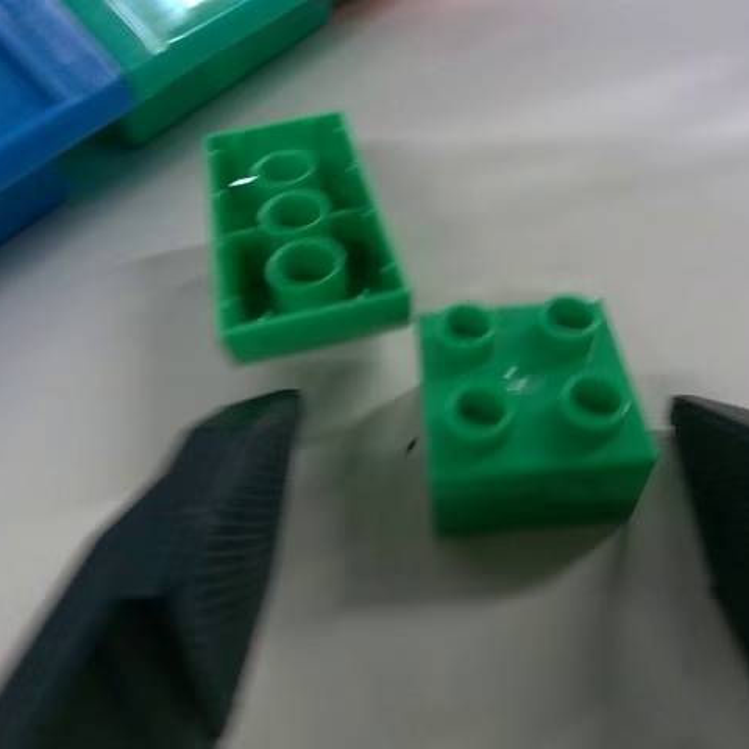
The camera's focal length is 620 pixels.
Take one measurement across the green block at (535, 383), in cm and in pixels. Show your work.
Actual span ≈ 3.6 cm
Endpoints: (528, 307), (548, 524)
Span in the image = √((548 - 528)² + (524 - 307)²) = 218 px
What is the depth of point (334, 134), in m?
0.133
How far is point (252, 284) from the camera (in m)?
0.114
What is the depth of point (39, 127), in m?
0.126
